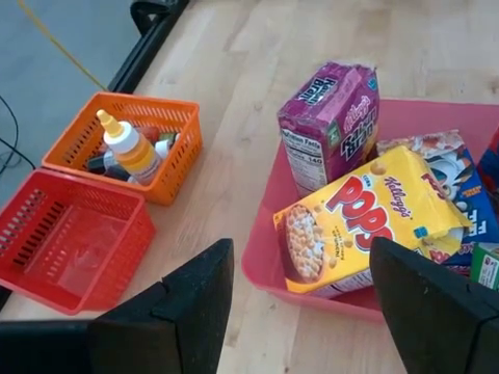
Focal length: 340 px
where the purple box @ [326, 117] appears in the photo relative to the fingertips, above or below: above
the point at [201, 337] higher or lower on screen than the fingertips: lower
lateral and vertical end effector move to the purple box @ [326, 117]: right 3 centimetres and up 2 centimetres
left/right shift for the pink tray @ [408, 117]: right 11 centimetres
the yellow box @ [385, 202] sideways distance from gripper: right 7 centimetres
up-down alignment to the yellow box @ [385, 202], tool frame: down 3 centimetres
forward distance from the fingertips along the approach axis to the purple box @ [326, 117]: 13 centimetres
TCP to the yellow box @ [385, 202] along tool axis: 12 centimetres
